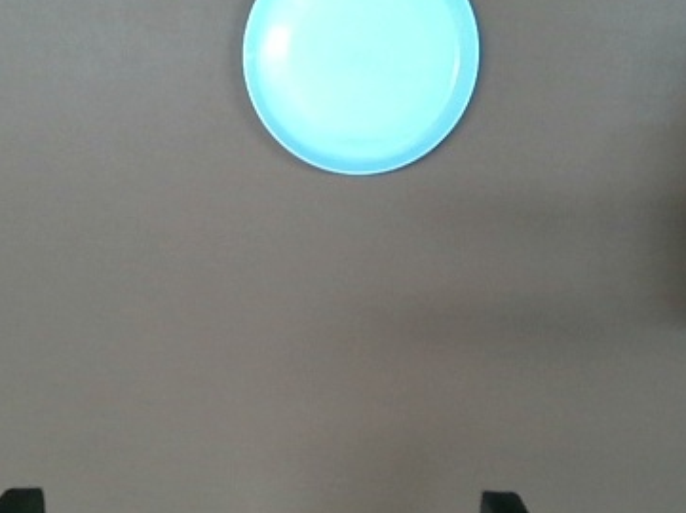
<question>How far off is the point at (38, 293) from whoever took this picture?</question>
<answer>~63.6 cm</answer>
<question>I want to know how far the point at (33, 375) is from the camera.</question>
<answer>~65.1 cm</answer>
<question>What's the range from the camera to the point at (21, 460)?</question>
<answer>~66.9 cm</answer>
